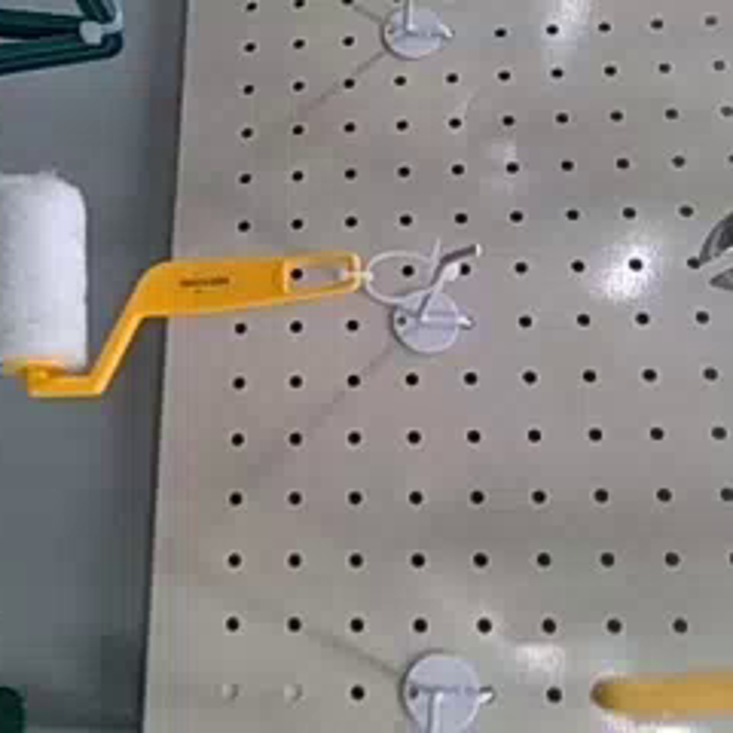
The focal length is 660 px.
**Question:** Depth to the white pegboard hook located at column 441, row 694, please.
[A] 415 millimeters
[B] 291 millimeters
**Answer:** B

